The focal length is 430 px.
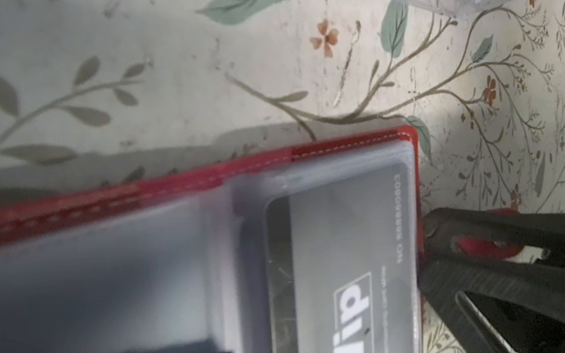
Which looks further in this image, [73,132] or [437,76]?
[437,76]

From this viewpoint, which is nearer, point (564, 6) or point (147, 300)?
point (147, 300)

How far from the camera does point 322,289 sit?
0.382ft

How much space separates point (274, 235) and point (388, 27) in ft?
0.28

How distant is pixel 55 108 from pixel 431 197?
0.14m

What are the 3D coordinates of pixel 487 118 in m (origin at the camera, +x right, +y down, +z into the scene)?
(0.108, -0.028, 0.210)

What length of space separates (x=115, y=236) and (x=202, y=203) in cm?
1.6

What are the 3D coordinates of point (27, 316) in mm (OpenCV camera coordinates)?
(-39, 21, 89)

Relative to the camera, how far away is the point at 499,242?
0.529ft

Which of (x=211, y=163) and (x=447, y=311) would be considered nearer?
(x=211, y=163)

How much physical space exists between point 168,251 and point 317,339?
0.142 ft

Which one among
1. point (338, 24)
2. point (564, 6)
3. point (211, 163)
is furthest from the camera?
point (564, 6)

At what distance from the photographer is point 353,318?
0.12 metres

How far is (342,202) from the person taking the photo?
0.12 metres

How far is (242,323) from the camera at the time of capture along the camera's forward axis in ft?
0.36

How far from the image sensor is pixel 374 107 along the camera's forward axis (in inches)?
5.87

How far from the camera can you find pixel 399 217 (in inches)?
5.27

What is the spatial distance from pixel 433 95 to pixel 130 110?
120 millimetres

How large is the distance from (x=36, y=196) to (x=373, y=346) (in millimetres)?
90

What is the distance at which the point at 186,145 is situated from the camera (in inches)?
4.26

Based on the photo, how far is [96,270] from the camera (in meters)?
0.09

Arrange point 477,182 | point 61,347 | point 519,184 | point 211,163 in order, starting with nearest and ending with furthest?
1. point 61,347
2. point 211,163
3. point 477,182
4. point 519,184

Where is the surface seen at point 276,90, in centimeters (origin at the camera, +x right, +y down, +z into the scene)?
(-0.1, -2.2, 12.2)
